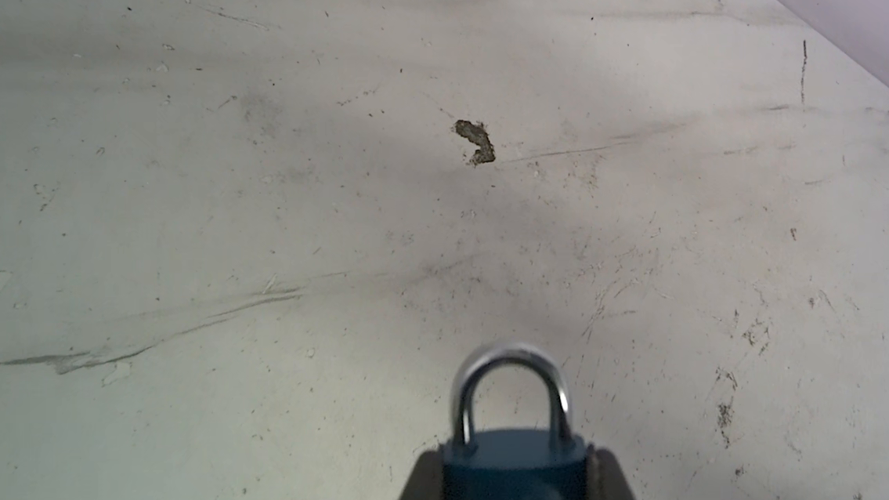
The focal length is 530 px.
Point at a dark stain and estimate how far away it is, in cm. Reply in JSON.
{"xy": [472, 130], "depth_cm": 33.2}
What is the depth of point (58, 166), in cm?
23.0
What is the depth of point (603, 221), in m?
0.364
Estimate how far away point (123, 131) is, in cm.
24.5
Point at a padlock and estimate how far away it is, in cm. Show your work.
Location: (514, 473)
Endpoints: (443, 473), (585, 473)
Span in the image = 585 - 443 = 142 px
Actual span ≈ 2.2 cm
Distance from the camera = focal length · actual span / span in the image = 530 · 2.2 / 142 = 8.2 cm
